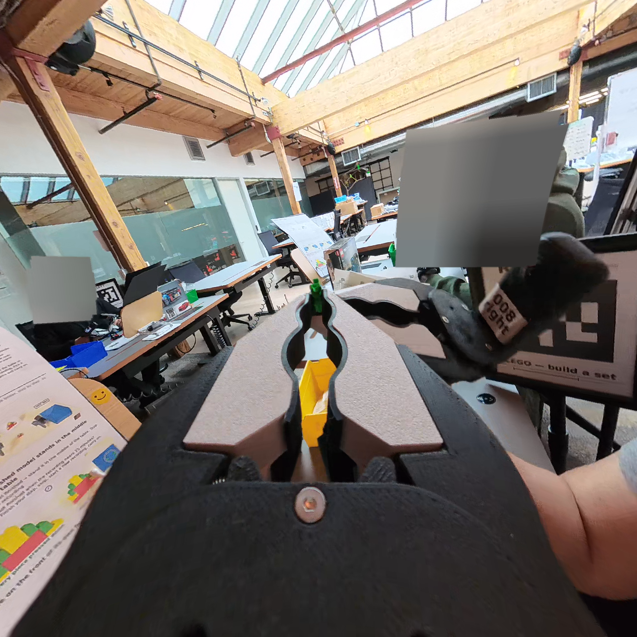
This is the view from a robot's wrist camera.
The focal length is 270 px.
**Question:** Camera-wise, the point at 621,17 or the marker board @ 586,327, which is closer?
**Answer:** marker board @ 586,327

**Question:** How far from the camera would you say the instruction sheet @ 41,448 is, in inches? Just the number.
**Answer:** 13.9

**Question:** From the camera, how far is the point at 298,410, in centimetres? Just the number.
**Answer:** 7.7

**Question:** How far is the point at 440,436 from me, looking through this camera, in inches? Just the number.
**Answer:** 2.6

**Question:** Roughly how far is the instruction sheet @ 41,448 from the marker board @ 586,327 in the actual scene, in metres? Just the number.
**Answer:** 0.829

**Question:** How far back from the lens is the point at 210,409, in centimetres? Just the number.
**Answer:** 7.3

